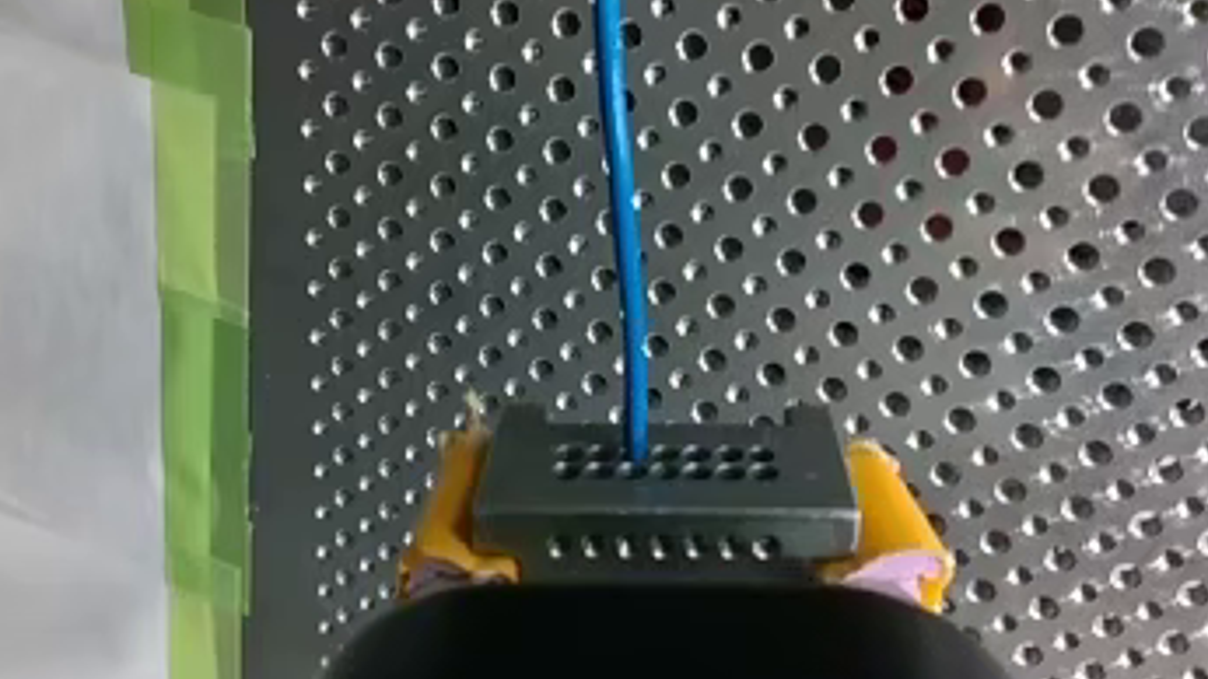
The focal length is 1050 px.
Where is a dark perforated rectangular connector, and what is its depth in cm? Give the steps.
Location: (733, 509)
Opposite edges: (477, 493), (852, 493)
Size in the image = 852 - 477 = 375 px
Physical size ≈ 4.0 cm
Depth = focal length * physical size / size in the image = 1050 * 4.0 / 375 = 11.2 cm
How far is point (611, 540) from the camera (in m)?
0.113
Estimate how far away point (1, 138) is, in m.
0.411
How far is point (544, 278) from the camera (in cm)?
35.6
